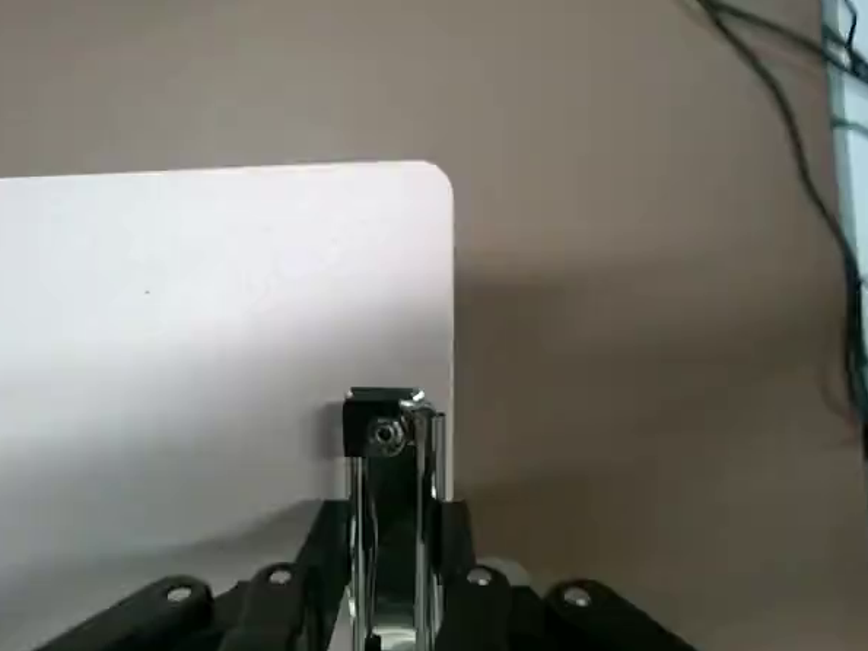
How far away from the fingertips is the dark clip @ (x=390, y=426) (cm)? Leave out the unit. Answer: 3.0
